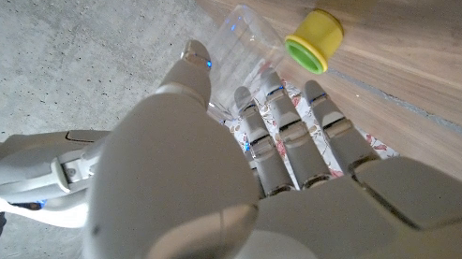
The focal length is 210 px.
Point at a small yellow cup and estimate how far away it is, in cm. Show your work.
Position in the image: (313, 43)
Edge pixels: (301, 24), (331, 55)
Size in pixels = √((331 − 301)² + (55 − 24)²) = 43 px
Real size ≈ 4.1 cm
Distance from the camera = focal length × real size ÷ size in pixels = 210 × 4.1 ÷ 43 = 20.0 cm
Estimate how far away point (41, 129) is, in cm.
66.8
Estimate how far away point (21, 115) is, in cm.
62.5
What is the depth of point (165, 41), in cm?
70.5
